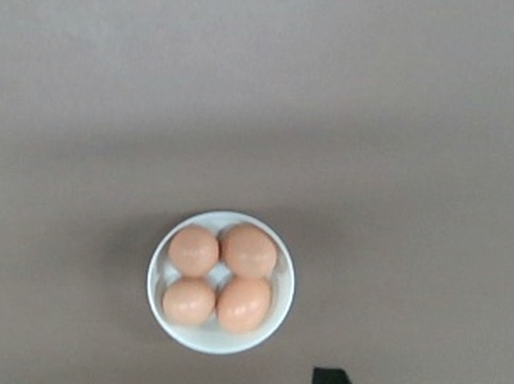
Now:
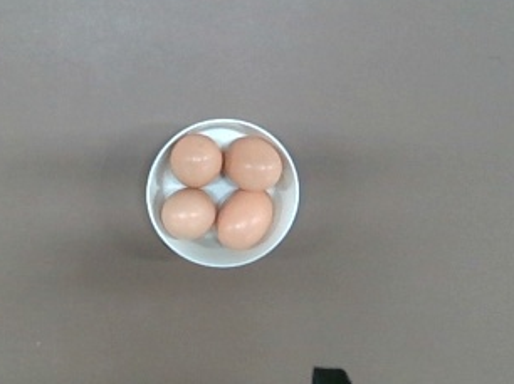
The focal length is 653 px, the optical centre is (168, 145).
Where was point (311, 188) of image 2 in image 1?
[307, 274]
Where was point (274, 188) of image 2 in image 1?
[271, 273]
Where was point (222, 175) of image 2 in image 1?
[220, 261]
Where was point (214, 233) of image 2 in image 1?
[214, 317]
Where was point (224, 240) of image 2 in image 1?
[224, 324]
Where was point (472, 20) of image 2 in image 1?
[456, 100]
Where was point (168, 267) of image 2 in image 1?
[170, 352]
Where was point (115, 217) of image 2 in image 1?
[119, 302]
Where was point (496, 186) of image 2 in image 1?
[488, 258]
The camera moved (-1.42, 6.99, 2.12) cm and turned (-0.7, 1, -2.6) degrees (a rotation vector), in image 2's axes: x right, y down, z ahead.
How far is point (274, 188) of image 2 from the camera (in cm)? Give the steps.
Match in image 1: (271, 273)
Lens distortion: small
Corrected for the turn = (271, 273) rotated by (0.7, -1, 2.6) degrees = (253, 269)
Parallax in y = 269 - 188 = 81 px
Pixels from centre = 269 - 145 = 124 px
Depth = (focal length · move down - pixels from centre · move ahead) / parallax = (653 · 6.99 - 124 · 2.12) / 81 = (4564.47 - 262.88) / 81 = 4301.59 / 81 = 53.1 cm
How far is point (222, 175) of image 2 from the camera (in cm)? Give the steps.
Match in image 1: (220, 261)
Lens distortion: small
Corrected for the turn = (220, 261) rotated by (0.7, -1, 2.6) degrees = (203, 255)
Parallax in y = 255 - 175 = 80 px
Pixels from centre = 255 - 145 = 110 px
Depth = (focal length · move down - pixels from centre · move ahead) / parallax = (653 · 6.99 - 110 · 2.12) / 80 = (4564.47 - 233.2) / 80 = 4331.27 / 80 = 54.1 cm
